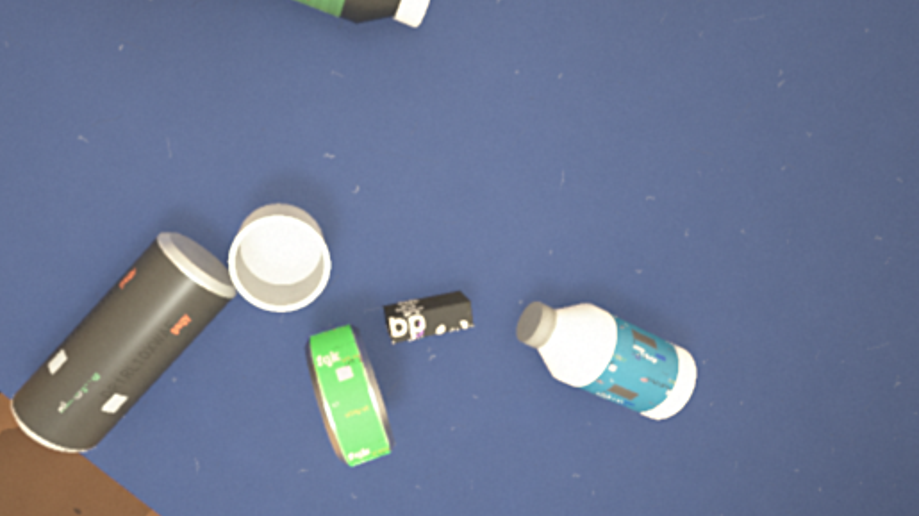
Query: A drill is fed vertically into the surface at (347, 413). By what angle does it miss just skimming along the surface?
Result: 77 deg
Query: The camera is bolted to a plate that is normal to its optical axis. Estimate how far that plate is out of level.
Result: 20 deg
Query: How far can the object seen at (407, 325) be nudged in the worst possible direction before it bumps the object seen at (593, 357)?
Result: 3.5 cm
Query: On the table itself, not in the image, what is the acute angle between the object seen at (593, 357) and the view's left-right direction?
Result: 28 deg
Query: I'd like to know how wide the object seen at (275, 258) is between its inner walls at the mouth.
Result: 4.9 cm
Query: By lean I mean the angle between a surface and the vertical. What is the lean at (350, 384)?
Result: 57 deg
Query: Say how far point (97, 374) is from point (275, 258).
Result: 12.0 cm
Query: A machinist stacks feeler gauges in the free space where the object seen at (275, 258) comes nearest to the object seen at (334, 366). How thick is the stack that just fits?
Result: 2.5 cm
